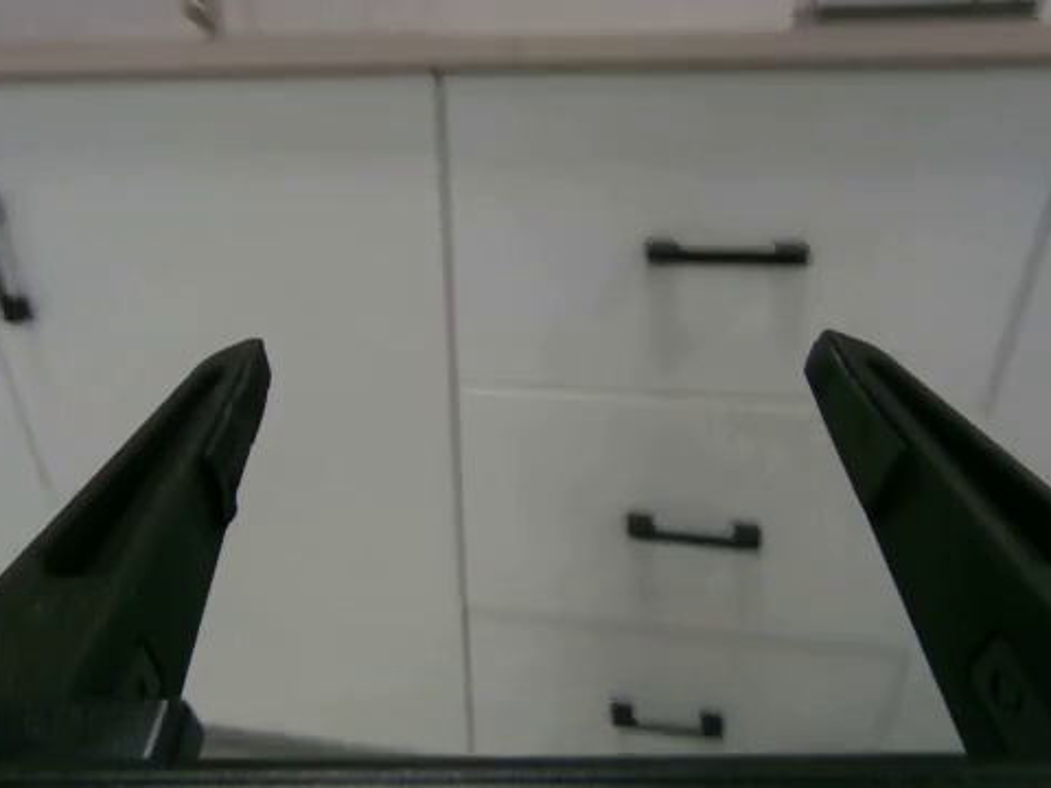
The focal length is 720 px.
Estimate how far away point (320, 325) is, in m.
0.553
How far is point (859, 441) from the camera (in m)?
0.117
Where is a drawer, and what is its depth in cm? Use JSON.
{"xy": [798, 699], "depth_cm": 63.7}
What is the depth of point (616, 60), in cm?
43.3
